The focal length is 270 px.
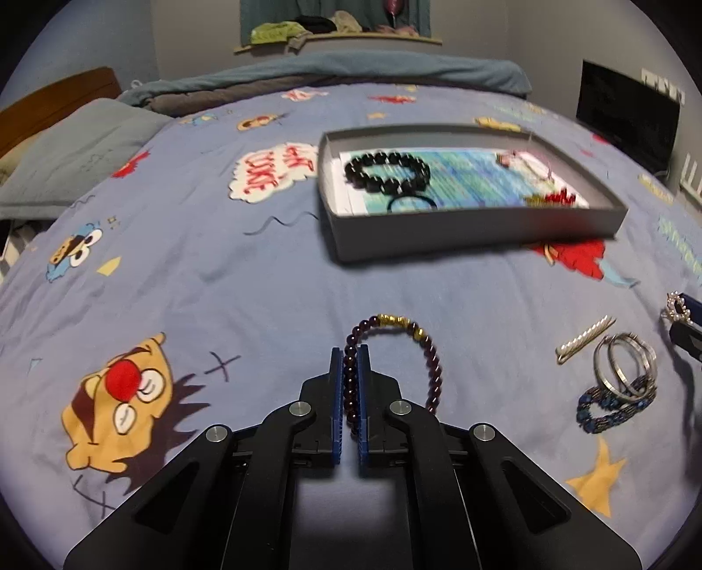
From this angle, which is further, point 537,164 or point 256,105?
point 256,105

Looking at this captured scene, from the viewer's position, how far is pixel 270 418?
7.3 cm

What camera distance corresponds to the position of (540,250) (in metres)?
0.167

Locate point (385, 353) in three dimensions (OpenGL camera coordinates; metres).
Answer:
(0.017, -0.031, -0.128)

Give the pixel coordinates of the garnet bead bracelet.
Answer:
(432, 364)

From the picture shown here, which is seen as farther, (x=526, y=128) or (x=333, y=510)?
(x=526, y=128)

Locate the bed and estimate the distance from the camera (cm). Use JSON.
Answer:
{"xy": [220, 298], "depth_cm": 15.5}

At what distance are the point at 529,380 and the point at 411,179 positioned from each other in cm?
18.6

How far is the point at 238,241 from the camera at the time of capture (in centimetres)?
19.1

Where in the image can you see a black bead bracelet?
(386, 172)

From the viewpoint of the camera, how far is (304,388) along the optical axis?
92 millimetres

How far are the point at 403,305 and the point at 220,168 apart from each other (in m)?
0.298

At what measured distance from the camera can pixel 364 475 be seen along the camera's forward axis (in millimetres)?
87

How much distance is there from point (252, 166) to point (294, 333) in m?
0.239

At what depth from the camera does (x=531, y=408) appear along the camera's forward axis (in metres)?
0.097

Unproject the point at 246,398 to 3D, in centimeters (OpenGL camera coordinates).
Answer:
(-4.9, -5.1, -11.2)

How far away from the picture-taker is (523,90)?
78.2cm

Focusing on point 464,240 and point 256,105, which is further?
point 256,105

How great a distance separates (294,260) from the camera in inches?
6.84

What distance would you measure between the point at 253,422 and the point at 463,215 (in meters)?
0.159
